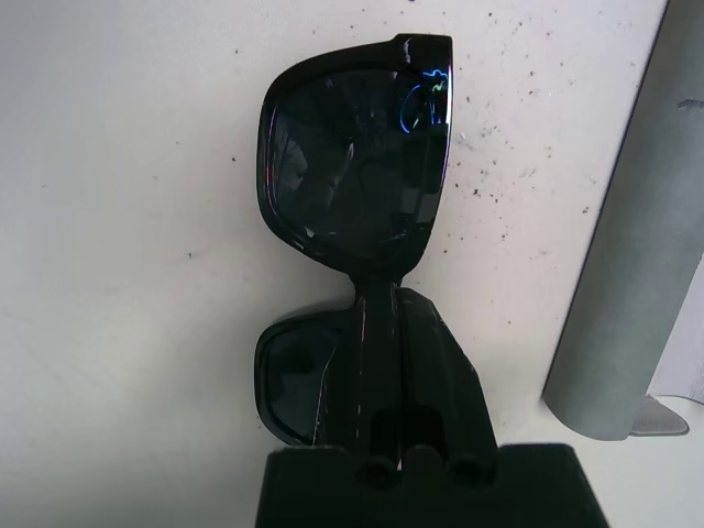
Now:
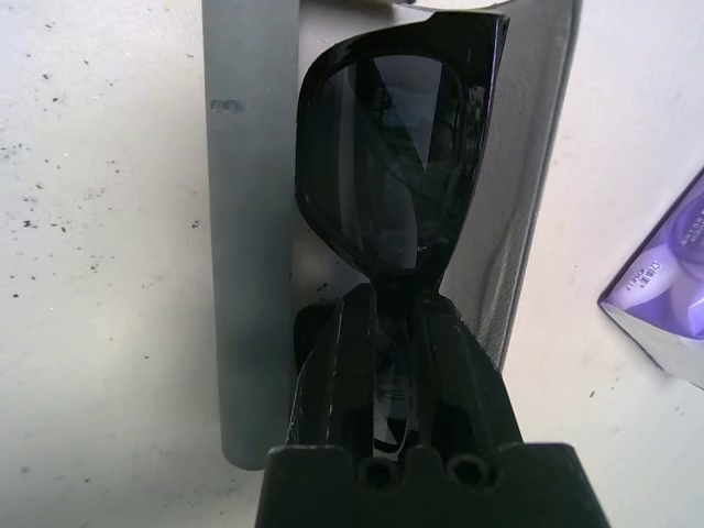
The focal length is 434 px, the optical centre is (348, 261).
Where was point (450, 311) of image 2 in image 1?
on the gripper
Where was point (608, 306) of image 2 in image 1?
out of view
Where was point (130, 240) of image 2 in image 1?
[536, 216]
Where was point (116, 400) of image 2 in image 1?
[473, 358]
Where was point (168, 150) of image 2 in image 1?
[590, 142]
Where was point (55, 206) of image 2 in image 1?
[498, 180]
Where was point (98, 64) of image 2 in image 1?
[568, 66]
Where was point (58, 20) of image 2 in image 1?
[556, 29]
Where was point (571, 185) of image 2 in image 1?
out of view
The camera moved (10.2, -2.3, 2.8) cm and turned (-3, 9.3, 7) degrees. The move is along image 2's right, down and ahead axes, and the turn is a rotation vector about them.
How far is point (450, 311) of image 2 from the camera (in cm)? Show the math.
Match in image 1: it moves with the camera, so can't triangulate
Estimated depth: about 10.3 cm
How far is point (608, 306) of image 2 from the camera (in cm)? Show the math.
Match in image 1: out of view, so can't triangulate
Estimated depth: about 21.9 cm
